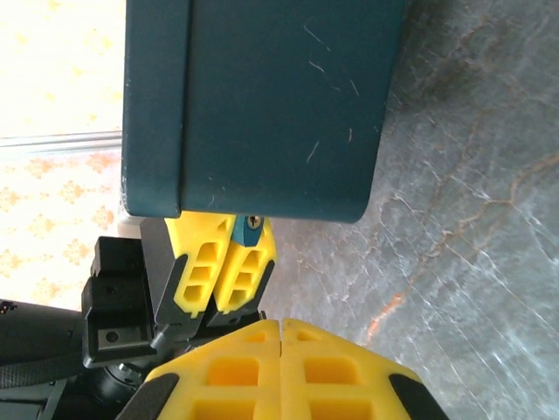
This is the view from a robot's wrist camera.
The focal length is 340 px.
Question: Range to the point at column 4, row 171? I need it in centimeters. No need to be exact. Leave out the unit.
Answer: 75

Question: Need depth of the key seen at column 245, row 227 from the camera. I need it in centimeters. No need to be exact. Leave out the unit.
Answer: 16

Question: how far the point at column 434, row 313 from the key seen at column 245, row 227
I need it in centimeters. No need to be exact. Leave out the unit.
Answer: 10

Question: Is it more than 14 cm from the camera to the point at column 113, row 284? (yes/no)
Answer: Yes.

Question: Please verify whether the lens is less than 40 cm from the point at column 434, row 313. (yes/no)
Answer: Yes.

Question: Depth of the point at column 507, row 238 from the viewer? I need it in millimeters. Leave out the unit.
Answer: 121

